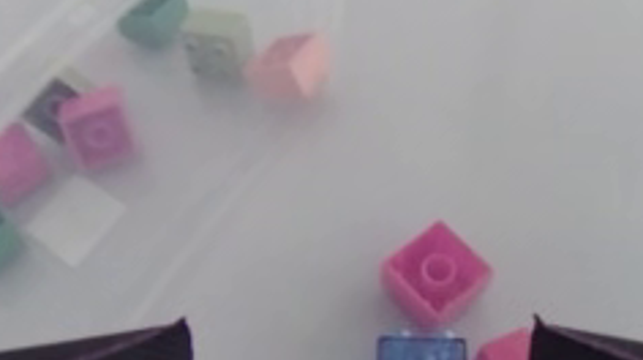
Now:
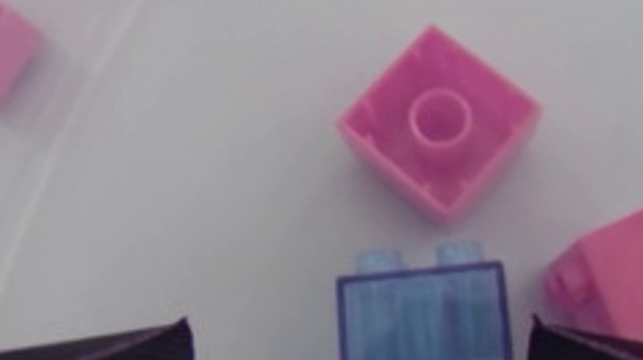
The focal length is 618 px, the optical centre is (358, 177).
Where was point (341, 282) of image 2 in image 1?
[381, 339]
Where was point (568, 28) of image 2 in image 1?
[515, 233]
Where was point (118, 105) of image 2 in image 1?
[232, 231]
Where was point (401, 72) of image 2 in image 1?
[420, 241]
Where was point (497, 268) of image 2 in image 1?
[462, 342]
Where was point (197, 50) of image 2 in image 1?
[290, 209]
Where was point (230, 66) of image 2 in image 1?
[310, 224]
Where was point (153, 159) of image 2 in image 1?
[254, 269]
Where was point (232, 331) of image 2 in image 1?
out of view
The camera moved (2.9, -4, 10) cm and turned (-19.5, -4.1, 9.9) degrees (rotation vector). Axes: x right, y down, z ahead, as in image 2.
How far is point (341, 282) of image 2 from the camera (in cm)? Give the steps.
Same point in image 1: (381, 339)
Lens distortion: small
With the camera's turn undone = (381, 339) rotated by (19.5, 4.1, -9.9) degrees = (433, 116)
Parallax in y = 116 - 282 = -166 px
Pixels from centre = 116 - 177 = -61 px
Depth = (focal length * move down - pixels from centre * move ahead) / parallax = (618 * (-4) - (-61) * 10) / (-166) = (-2472 - (-610)) / (-166) = -1862 / (-166) = 11.2 cm
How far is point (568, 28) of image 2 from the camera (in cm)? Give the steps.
Same point in image 1: (515, 233)
Lens distortion: too large to triangulate
Depth by eye ≈ 15.2 cm
